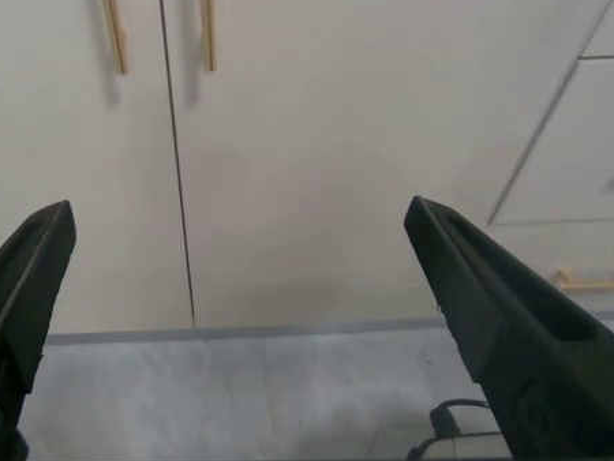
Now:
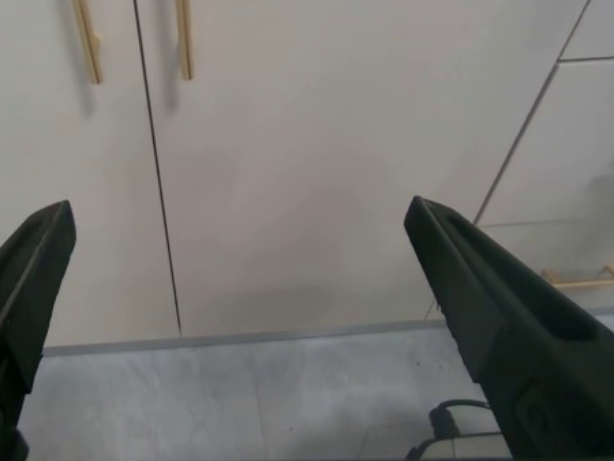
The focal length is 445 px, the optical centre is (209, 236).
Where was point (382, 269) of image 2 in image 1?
[396, 266]
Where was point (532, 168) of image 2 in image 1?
[550, 167]
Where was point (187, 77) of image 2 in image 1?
[209, 69]
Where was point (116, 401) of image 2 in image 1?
[129, 390]
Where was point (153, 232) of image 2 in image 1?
[170, 223]
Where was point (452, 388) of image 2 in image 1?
[457, 387]
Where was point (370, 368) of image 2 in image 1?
[381, 366]
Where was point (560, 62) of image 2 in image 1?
[581, 59]
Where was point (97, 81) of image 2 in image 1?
[122, 71]
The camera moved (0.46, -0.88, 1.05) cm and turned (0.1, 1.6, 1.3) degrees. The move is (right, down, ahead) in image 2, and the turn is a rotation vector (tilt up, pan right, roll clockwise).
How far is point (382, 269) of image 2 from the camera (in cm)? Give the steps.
In image 1: (396, 266)
Lens distortion: small
With the camera's turn undone = (396, 266) rotated by (-0.1, -1.6, -1.3) degrees = (382, 262)
Shift in y = 262 − 269 = -7 px, too small to triangulate
Depth ≈ 63.2 cm
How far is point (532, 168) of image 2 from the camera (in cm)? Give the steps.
In image 1: (550, 167)
Lens distortion: too large to triangulate
Depth ≈ 51.8 cm
